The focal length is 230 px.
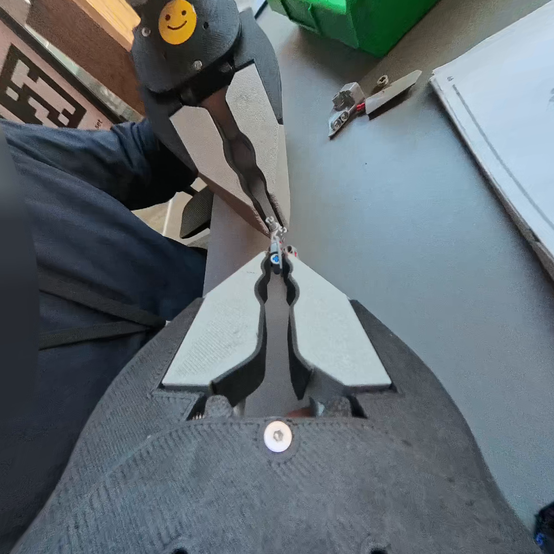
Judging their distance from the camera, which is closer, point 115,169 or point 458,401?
point 458,401

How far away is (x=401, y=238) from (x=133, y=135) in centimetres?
42.3

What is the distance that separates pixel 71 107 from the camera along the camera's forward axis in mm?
567

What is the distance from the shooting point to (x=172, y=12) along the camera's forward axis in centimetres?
14.5

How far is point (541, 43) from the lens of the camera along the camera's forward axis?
12.8cm

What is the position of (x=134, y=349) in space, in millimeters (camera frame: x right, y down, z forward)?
(-171, 87, 279)

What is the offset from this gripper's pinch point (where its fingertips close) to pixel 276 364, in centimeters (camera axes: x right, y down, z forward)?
(0.0, 7.9, 1.9)

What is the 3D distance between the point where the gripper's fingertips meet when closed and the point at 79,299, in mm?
245

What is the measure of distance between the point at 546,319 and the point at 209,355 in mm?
140

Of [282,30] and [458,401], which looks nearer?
[458,401]

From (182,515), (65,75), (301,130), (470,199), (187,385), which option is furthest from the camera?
(65,75)

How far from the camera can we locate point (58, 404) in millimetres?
223

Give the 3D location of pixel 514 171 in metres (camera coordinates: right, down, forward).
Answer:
(0.118, -0.053, 0.116)

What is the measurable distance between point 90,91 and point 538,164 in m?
0.812

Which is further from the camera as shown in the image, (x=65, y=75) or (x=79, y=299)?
(x=65, y=75)

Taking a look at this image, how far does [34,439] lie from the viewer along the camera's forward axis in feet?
0.683

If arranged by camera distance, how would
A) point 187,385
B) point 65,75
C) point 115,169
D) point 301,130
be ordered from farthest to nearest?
point 65,75, point 115,169, point 301,130, point 187,385

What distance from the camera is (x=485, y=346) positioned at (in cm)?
10.9

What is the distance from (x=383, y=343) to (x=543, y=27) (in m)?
0.204

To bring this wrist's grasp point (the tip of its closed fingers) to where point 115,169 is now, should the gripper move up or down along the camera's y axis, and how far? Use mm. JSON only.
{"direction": "up", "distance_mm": 150}

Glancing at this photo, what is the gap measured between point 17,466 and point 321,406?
29.4cm

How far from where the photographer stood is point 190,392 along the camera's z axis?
6.2 centimetres

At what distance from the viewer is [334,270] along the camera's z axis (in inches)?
6.56

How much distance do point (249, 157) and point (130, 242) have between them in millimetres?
209

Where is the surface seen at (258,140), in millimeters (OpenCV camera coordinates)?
(-12, -85, 145)

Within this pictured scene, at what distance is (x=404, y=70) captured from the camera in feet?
0.592

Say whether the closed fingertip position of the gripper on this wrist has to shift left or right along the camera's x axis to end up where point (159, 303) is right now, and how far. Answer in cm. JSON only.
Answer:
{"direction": "left", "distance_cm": 15.6}
